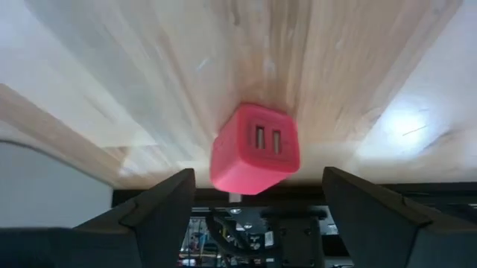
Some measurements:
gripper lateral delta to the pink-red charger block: left by 0.3 cm
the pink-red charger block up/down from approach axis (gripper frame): up by 1.3 cm
